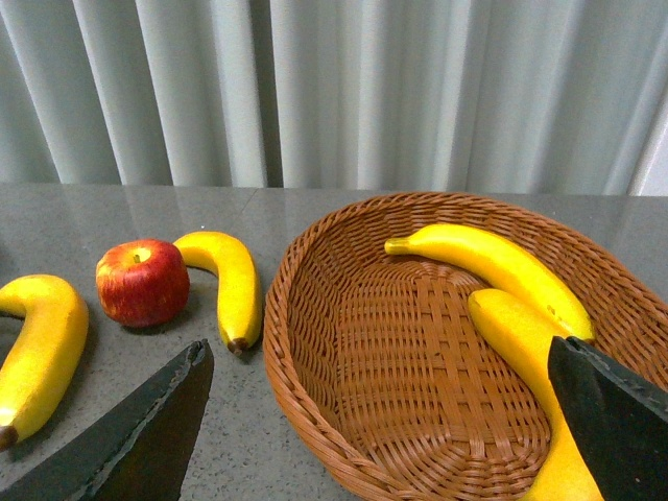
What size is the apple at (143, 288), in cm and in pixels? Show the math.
Real size ~ 7.2 cm
Opposite edges: (133, 242), (152, 325)
Apparent size = sqrt((152 - 133)**2 + (325 - 242)**2) = 85 px
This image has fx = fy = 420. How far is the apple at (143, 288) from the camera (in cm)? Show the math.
Depth = focal length * real size / apparent size = 420 * 7.2 / 85 = 35.6 cm
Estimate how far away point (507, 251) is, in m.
0.358
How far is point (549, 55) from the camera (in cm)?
54.9
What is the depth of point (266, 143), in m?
0.625
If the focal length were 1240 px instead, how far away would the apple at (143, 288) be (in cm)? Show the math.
Depth = focal length * real size / apparent size = 1240 * 7.2 / 85 = 105.0 cm
